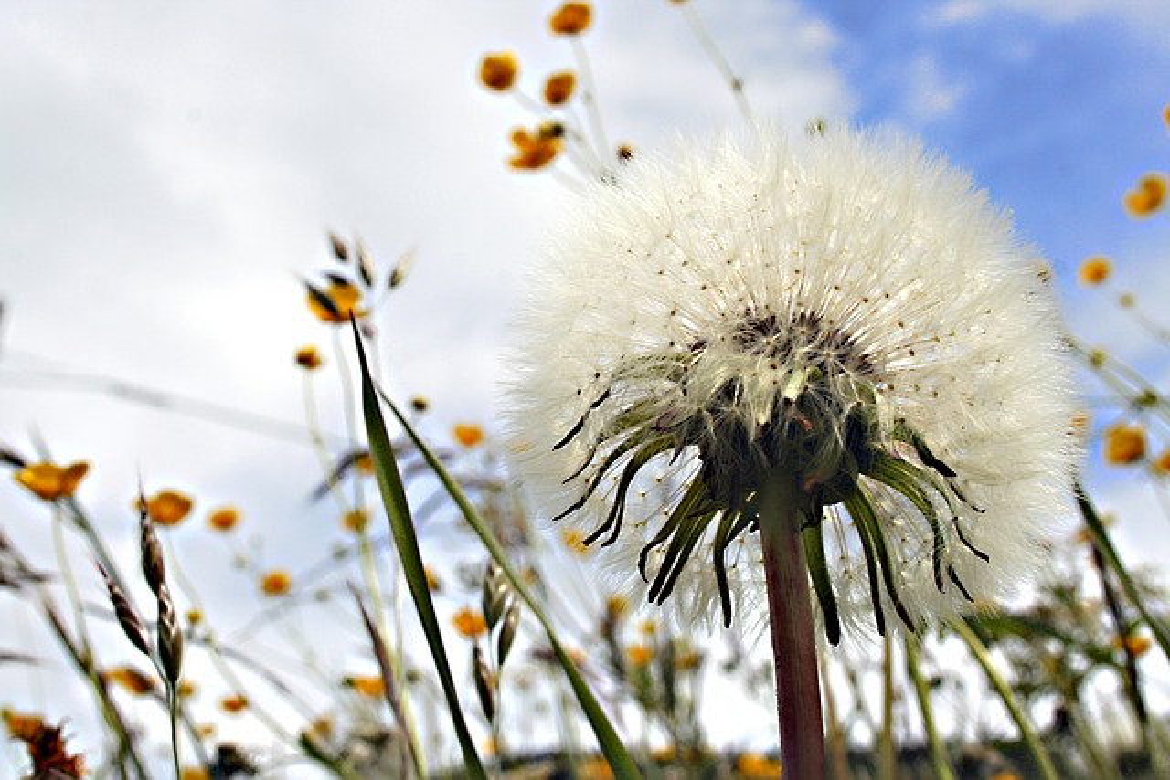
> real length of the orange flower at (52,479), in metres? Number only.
0.021
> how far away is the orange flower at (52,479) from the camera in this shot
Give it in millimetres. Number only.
532
